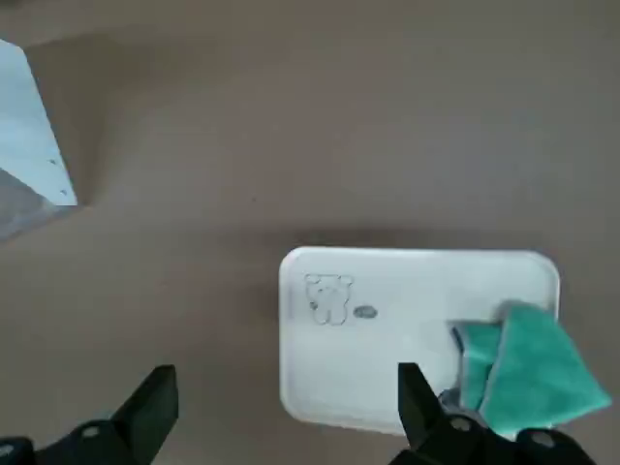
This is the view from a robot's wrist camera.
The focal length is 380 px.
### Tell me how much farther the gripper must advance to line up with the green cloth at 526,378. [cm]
21.2 cm from the fingertips.

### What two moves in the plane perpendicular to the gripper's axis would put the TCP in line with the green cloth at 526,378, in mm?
It's 227 mm to the right and 117 mm down in the gripper's frame.

